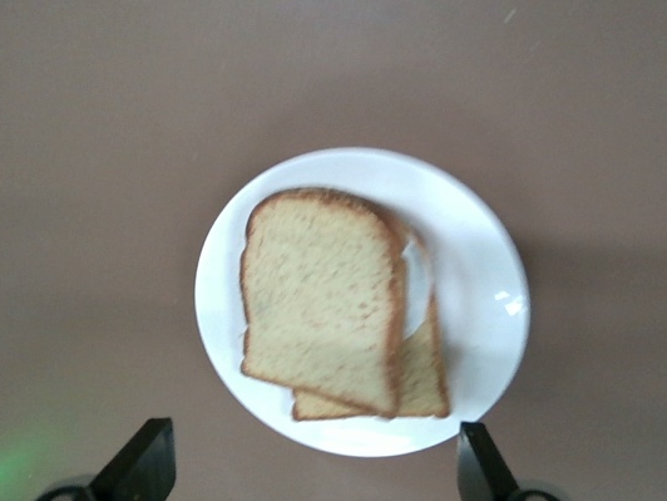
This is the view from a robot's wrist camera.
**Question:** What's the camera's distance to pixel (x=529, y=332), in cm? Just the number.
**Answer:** 34

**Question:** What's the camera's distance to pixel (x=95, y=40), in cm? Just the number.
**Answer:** 34

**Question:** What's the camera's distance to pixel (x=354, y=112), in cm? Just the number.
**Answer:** 32

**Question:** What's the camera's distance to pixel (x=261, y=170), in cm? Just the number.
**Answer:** 35

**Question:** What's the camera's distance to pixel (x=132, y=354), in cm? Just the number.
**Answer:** 42

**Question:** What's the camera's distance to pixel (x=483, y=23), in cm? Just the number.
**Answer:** 29

